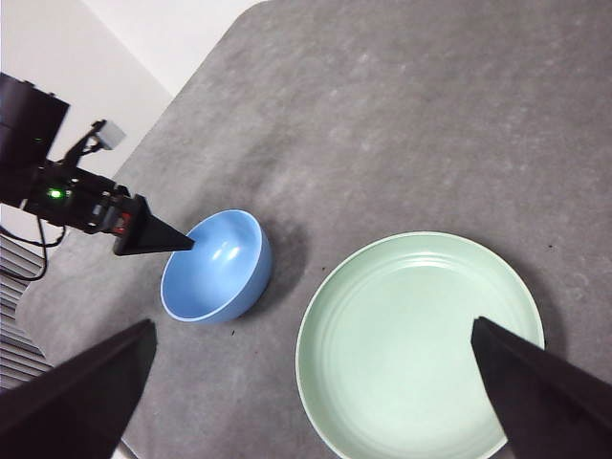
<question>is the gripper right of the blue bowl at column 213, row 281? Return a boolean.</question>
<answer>True</answer>
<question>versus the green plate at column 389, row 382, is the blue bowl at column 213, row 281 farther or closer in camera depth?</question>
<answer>farther</answer>
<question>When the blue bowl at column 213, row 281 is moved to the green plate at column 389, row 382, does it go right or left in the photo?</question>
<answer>right</answer>
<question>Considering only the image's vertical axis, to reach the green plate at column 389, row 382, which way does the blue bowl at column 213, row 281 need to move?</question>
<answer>down</answer>
